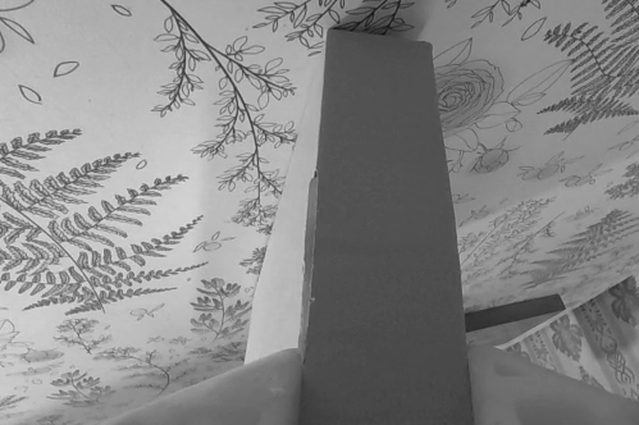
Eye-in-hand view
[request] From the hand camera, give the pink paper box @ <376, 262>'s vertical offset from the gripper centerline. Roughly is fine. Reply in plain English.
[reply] In the gripper frame, the vertical correction needed to align with the pink paper box @ <376, 262> is 0.02 m up.
